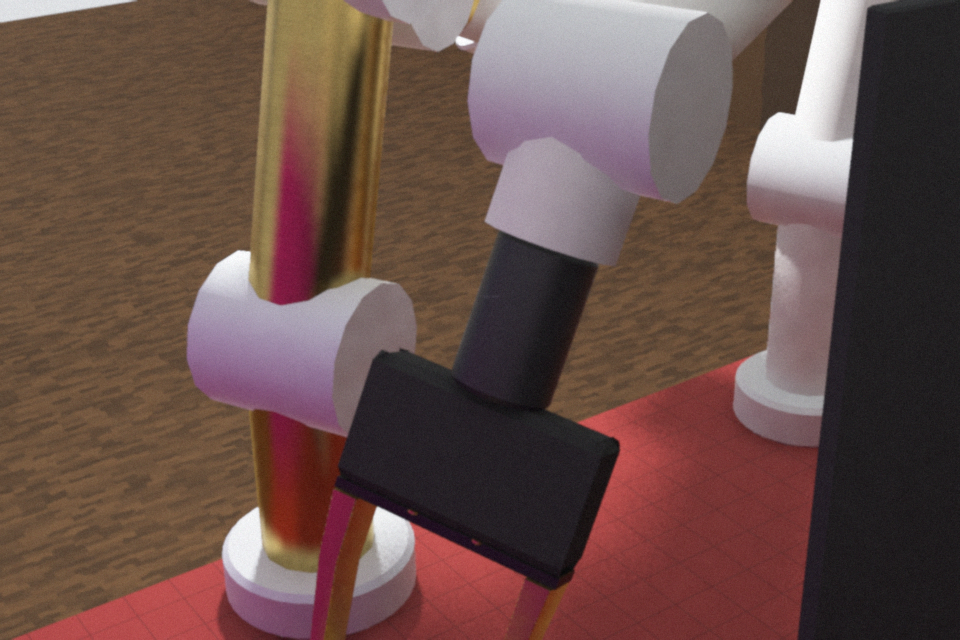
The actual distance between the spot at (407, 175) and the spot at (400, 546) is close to 2.76 meters.
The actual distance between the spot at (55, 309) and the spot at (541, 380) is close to 2.49 meters.
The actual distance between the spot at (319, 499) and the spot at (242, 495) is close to 1.50 meters.
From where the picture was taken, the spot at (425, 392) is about 0.65 meters away.
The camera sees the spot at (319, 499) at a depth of 0.87 meters.
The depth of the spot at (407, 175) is 3.63 meters.
